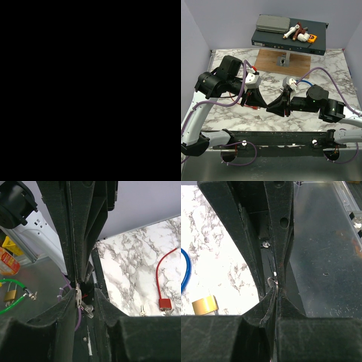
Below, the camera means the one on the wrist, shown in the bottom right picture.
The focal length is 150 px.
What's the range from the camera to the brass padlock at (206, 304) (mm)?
Approximately 477mm

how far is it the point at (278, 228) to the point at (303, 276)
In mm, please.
Approximately 461mm

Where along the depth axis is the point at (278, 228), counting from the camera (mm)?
Approximately 130mm

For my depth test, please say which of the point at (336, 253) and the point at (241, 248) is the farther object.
The point at (336, 253)

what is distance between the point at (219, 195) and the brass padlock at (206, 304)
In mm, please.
Approximately 431mm

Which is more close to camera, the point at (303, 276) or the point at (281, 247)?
The point at (281, 247)

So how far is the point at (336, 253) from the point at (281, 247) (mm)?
Approximately 567mm

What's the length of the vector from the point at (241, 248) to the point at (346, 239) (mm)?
Approximately 663mm

